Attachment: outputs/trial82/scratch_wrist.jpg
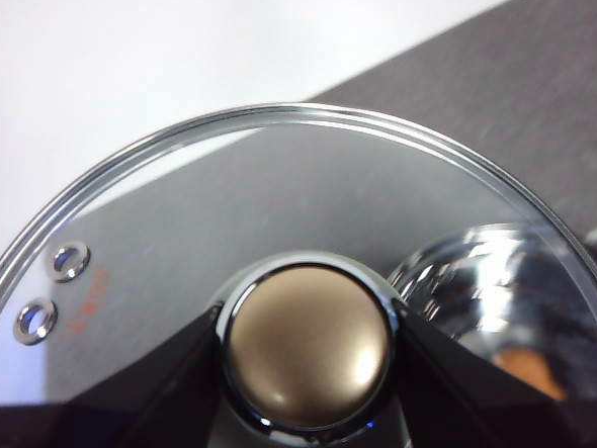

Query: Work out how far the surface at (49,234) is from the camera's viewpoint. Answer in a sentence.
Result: The surface at (49,234) sits 0.175 metres from the camera.
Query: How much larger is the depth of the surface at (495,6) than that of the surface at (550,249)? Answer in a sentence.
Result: The range offset of the surface at (495,6) beyond the surface at (550,249) is 0.596 metres.
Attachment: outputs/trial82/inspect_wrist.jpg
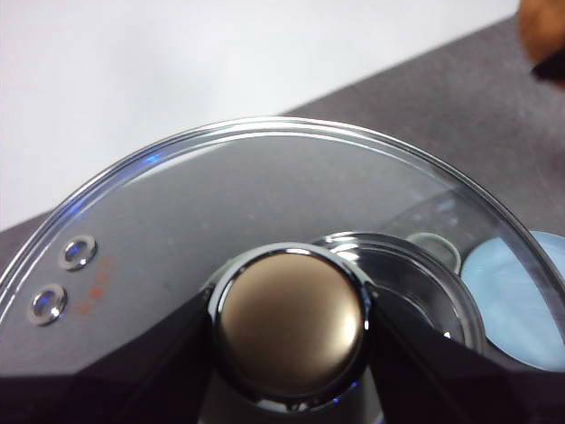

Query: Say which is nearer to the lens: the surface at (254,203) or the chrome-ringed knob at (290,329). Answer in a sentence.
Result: In the comparison between the surface at (254,203) and the chrome-ringed knob at (290,329), the closer to the camera is the chrome-ringed knob at (290,329).
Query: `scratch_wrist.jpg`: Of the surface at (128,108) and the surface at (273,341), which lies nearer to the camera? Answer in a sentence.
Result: The nearer to the camera, of the surface at (128,108) and the surface at (273,341), is the surface at (273,341).
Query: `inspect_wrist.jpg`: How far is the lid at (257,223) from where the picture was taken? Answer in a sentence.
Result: The picture puts the lid at (257,223) at a depth of 0.181 metres.
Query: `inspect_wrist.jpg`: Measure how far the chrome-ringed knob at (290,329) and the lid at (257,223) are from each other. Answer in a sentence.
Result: The actual distance between the chrome-ringed knob at (290,329) and the lid at (257,223) is close to 0.082 metres.
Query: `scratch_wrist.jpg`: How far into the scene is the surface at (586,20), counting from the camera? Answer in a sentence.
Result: The camera's distance to the surface at (586,20) comes out to 0.674 metres.
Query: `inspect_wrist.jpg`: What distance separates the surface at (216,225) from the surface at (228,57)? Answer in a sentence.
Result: The direct distance between the surface at (216,225) and the surface at (228,57) works out to 0.661 metres.
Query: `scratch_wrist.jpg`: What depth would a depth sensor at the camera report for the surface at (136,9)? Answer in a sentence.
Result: The surface at (136,9) sits 0.626 metres from the camera.
